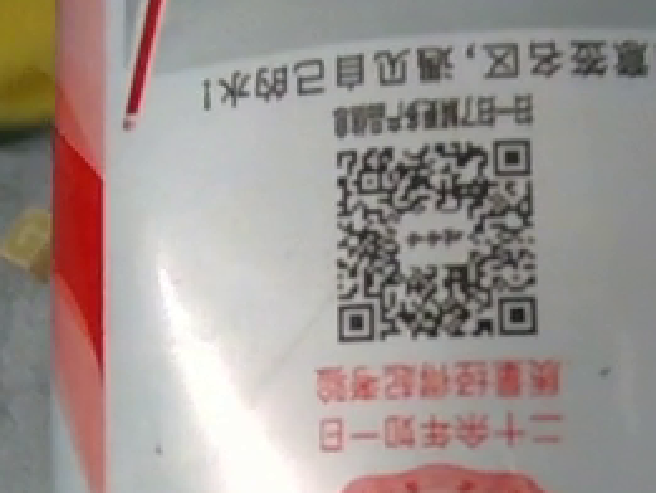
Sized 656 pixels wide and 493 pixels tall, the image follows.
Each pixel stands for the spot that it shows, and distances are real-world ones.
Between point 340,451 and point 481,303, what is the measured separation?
0.043 feet

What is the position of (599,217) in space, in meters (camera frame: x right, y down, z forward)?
(0.018, -0.002, 0.064)

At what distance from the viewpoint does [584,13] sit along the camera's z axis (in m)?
0.07

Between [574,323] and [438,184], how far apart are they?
0.50 inches

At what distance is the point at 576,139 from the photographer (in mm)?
65

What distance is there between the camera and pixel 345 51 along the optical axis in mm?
68

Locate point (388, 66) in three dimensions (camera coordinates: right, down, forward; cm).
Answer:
(0.4, -1.2, 6.7)

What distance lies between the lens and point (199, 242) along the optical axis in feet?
0.23

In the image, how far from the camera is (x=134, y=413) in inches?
2.78

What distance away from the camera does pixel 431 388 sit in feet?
0.20

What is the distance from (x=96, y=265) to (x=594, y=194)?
0.04 meters

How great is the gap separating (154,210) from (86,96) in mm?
12

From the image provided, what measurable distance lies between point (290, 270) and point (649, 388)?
25 millimetres

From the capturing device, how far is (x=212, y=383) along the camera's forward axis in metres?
0.07

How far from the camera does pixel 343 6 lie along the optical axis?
69 millimetres

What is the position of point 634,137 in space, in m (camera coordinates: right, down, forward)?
(0.020, -0.007, 0.065)

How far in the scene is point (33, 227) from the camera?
49.3cm

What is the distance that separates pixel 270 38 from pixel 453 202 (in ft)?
0.06
